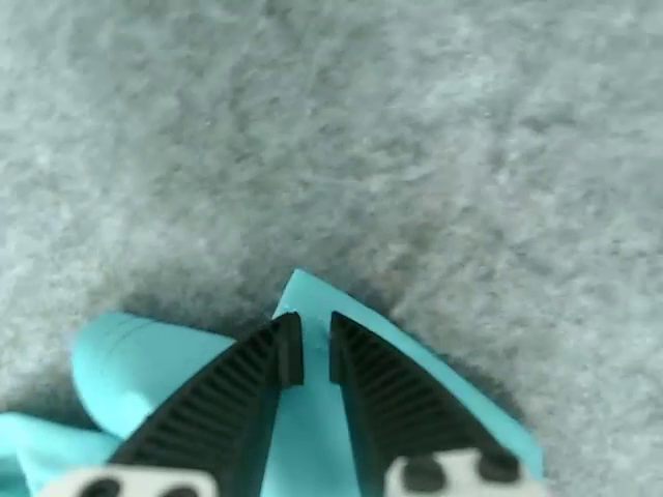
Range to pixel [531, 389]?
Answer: 15.7 cm.
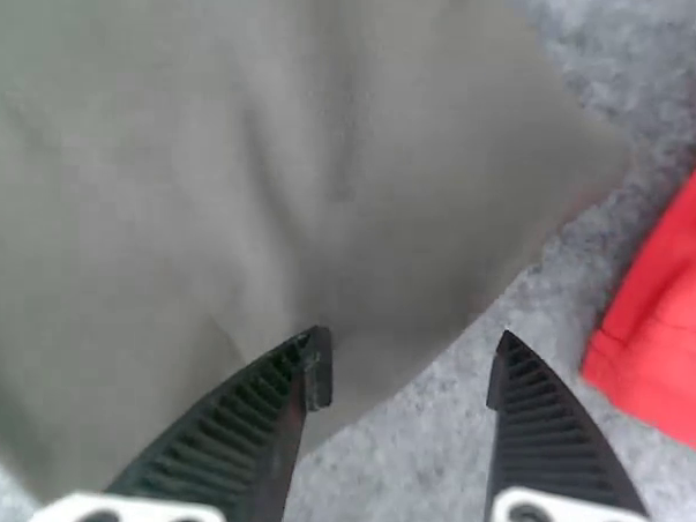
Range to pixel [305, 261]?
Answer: 14.5 cm.
